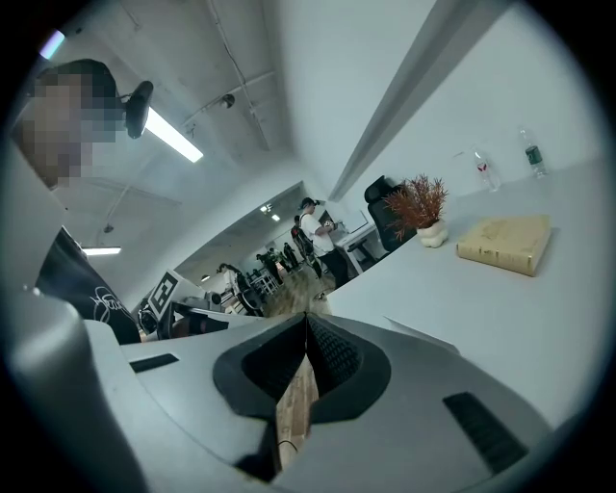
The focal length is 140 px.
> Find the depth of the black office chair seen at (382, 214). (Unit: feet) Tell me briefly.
Maybe 4.4 ft.
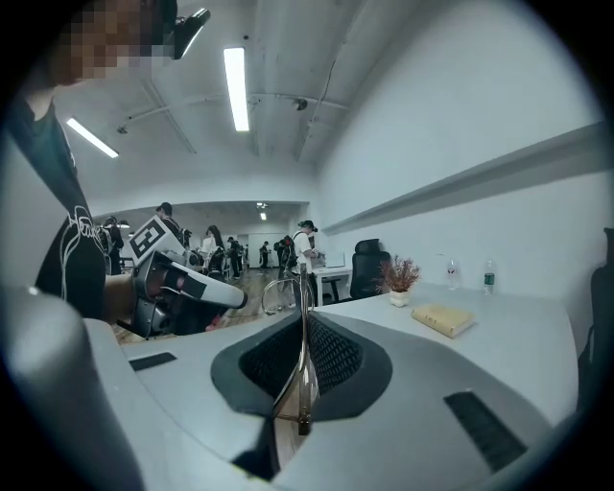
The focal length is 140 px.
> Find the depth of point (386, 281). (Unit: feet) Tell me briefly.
Maybe 2.3 ft.
